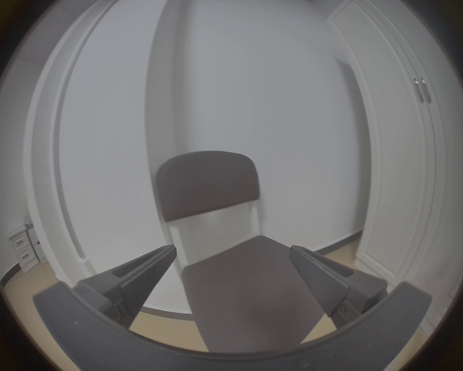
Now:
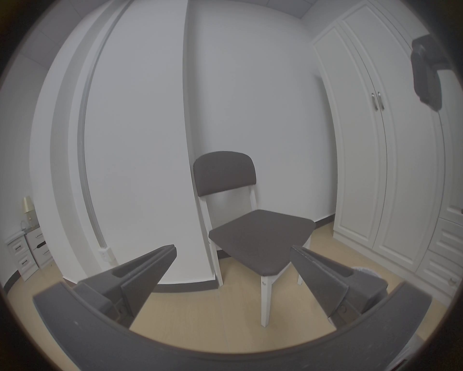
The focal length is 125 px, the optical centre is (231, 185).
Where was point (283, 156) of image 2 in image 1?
[301, 158]
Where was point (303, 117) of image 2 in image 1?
[327, 106]
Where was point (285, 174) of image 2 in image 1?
[302, 184]
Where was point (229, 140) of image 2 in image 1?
[225, 136]
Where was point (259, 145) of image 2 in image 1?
[268, 142]
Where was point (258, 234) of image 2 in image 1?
[247, 291]
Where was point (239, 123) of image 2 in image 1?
[239, 113]
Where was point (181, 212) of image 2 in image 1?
[145, 237]
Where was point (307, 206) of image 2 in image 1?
[327, 224]
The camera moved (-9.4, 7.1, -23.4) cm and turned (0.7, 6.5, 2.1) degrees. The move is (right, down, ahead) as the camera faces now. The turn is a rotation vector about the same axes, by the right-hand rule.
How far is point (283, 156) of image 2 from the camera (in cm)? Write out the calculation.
Same point in image 1: (301, 158)
Lens distortion: too large to triangulate
Estimated depth ≈ 92.0 cm
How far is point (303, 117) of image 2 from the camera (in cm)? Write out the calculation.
Same point in image 1: (327, 106)
Lens distortion: too large to triangulate
Estimated depth ≈ 90.9 cm
